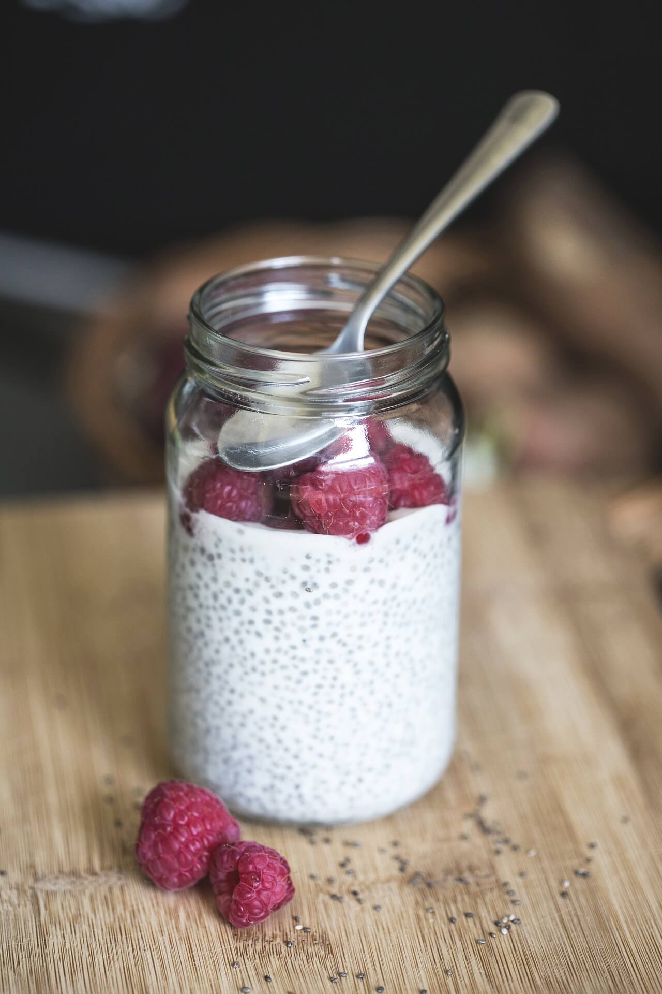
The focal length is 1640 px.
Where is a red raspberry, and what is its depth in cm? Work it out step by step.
Position in the image: (182, 833)
Endpoints: (158, 886), (201, 787)
Span in pixels = √((201 - 158)² + (886 - 787)²) = 108 px
Actual span ≈ 2.6 cm
Distance from the camera = focal length × actual span / span in pixels = 1640 × 2.6 / 108 = 39.5 cm
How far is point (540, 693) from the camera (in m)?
0.471
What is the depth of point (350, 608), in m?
0.391
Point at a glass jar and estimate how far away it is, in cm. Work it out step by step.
Position in the image: (314, 547)
Endpoints: (314, 258), (314, 822)
Span in pixels = 822 - 258 = 564 px
Actual span ≈ 13.7 cm
Distance from the camera = focal length × actual span / span in pixels = 1640 × 13.7 / 564 = 39.8 cm
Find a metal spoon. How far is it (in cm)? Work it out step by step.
Position in the image: (453, 198)
Endpoints: (245, 469), (543, 93)
Span in pixels = √((543 - 245)² + (469 - 93)²) = 480 px
Actual span ≈ 11.3 cm
Distance from the camera = focal length × actual span / span in pixels = 1640 × 11.3 / 480 = 38.6 cm
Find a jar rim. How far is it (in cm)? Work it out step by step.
Position in the image: (314, 367)
Endpoints: (191, 331), (447, 345)
Span in pixels = √((447 - 191)² + (345 - 331)²) = 256 px
Actual span ≈ 6.1 cm
Distance from the camera = focal length × actual span / span in pixels = 1640 × 6.1 / 256 = 39.1 cm
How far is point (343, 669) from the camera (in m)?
0.397
